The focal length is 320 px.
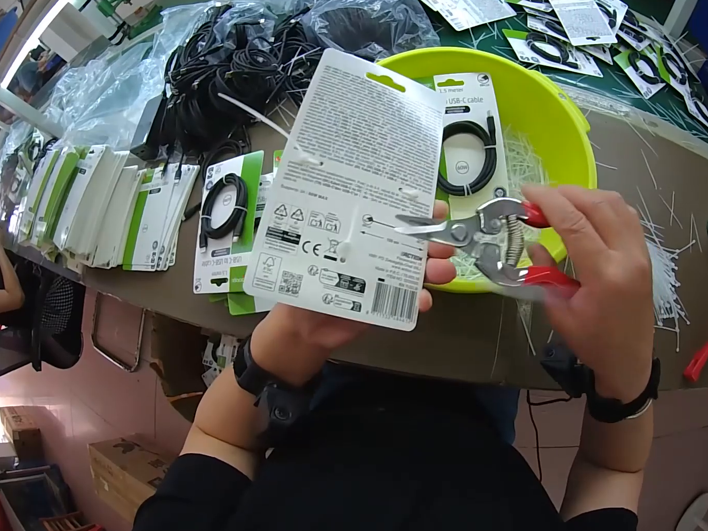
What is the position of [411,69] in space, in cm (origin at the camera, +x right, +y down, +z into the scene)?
(6.5, -22.6, 31.1)

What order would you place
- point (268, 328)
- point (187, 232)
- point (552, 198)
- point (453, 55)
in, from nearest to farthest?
1. point (552, 198)
2. point (268, 328)
3. point (453, 55)
4. point (187, 232)

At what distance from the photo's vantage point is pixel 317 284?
171 mm

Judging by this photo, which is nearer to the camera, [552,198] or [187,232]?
[552,198]

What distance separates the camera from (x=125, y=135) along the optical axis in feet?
1.427

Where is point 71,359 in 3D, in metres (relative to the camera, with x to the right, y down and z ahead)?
(-1.162, 0.378, 0.862)

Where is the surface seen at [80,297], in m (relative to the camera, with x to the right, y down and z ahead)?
(-1.102, 0.121, 0.917)

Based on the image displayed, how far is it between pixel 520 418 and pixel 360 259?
1.608ft

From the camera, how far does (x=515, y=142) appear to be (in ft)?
1.095

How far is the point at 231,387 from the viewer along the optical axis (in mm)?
251

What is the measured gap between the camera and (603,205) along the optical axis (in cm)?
13.6

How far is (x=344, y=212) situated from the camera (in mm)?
183

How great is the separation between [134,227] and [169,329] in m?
0.348

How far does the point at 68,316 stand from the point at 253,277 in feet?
4.337

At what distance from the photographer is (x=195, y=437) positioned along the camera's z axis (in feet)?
0.854

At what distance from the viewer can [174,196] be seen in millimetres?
450

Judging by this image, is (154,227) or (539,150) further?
(154,227)

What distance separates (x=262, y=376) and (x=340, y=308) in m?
0.106

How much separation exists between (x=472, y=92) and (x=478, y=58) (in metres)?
0.045

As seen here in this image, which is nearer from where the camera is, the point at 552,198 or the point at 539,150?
the point at 552,198

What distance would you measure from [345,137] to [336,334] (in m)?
0.131

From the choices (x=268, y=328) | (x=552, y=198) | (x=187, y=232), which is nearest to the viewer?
(x=552, y=198)

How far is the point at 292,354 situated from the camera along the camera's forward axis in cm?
22.2
